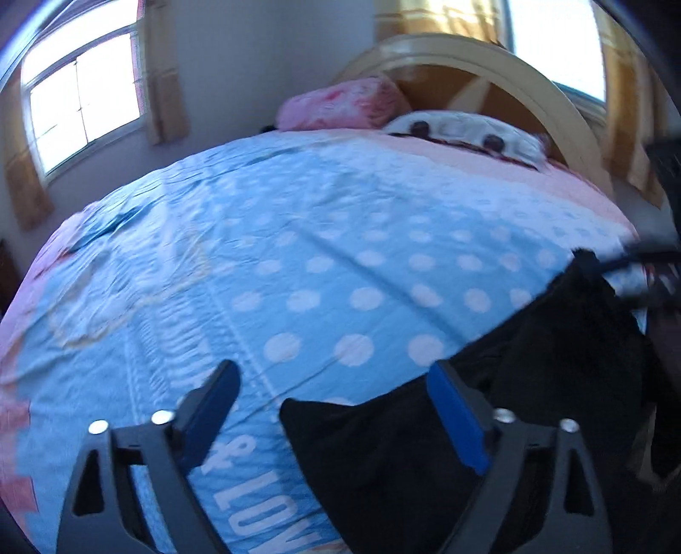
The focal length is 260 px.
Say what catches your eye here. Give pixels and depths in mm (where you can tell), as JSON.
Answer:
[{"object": "pink mottled pillow", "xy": [341, 104], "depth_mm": 952}, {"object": "light-blue bedsheet", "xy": [341, 238], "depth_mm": 319}, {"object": "cream-and-tan headboard", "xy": [490, 64]}]

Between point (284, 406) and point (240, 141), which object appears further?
point (240, 141)

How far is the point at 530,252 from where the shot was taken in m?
0.259

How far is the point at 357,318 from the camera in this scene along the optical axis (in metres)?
0.227

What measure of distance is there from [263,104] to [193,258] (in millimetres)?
2158

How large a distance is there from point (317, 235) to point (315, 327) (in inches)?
5.82

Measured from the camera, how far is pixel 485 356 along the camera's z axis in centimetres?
16.1

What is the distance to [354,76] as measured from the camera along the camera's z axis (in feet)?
3.925

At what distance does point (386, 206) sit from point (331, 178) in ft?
0.515

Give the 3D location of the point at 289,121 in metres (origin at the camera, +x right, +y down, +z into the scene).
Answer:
(-0.214, -0.844, 1.091)

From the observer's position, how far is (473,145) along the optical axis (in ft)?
2.176

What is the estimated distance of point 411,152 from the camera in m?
0.634

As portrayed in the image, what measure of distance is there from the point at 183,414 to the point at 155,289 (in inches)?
11.09

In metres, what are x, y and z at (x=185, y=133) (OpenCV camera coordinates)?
(-1.111, -1.195, 1.477)

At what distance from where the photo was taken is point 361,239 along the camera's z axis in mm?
314

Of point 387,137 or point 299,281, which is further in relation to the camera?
point 387,137

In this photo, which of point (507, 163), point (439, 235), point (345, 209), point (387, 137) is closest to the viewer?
point (439, 235)

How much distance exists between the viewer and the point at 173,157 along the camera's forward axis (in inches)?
61.33
